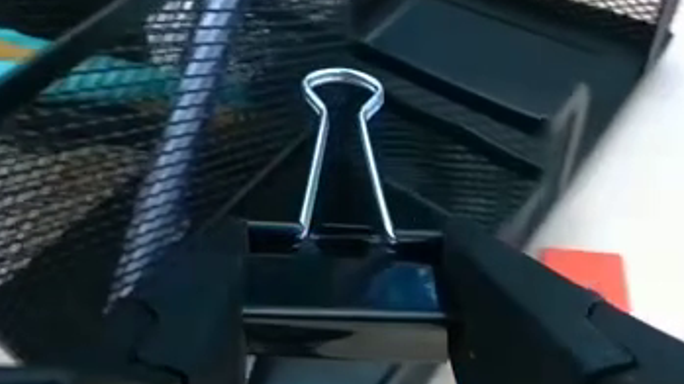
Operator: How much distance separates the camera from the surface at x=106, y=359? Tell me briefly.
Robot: Maybe 6.1 centimetres.
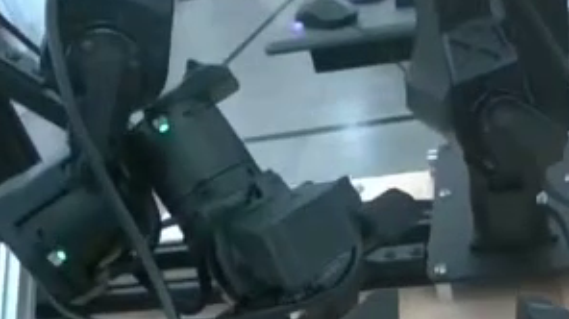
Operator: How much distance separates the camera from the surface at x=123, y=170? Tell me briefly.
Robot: Maybe 35.4 centimetres.
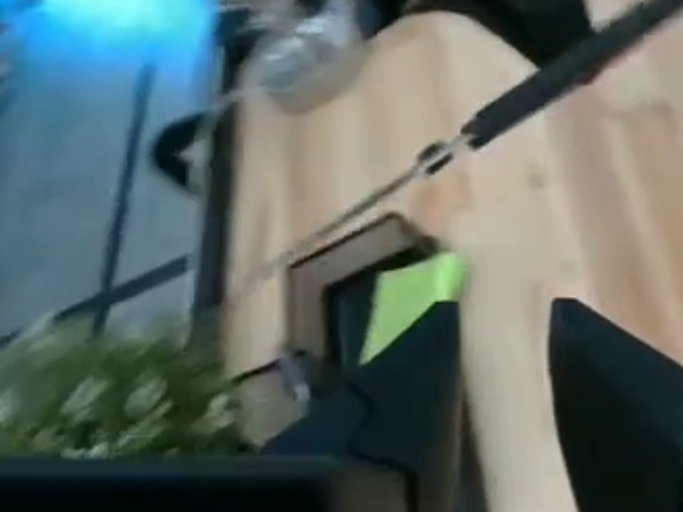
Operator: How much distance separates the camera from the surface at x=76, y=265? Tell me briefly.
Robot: Maybe 256.6 centimetres.
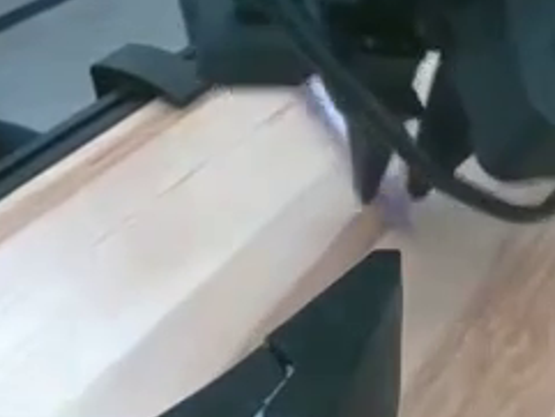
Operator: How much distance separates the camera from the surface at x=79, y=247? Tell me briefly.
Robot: Maybe 30.9 centimetres.
